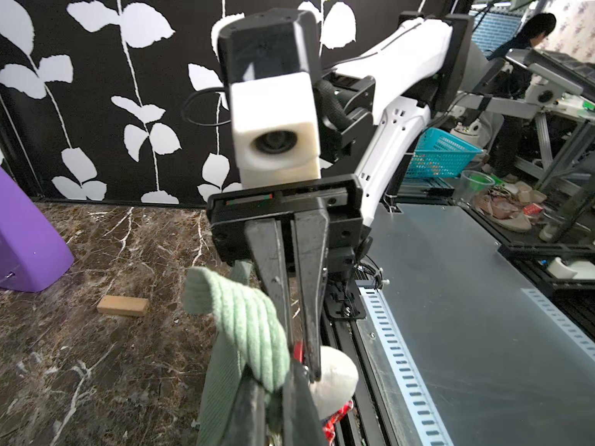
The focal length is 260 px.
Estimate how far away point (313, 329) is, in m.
0.124
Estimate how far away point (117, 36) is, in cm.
55.3
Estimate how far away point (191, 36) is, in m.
0.563
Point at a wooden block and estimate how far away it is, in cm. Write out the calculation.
Pixel: (115, 304)
Edges: (98, 304), (146, 307)
Size in the image = sqrt((146 - 98)**2 + (307 - 304)**2) = 48 px
Actual size ~ 7.8 cm
Depth = focal length * actual size / size in the image = 260 * 7.8 / 48 = 42.2 cm
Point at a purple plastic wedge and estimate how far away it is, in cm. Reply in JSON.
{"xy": [22, 255], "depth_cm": 41.8}
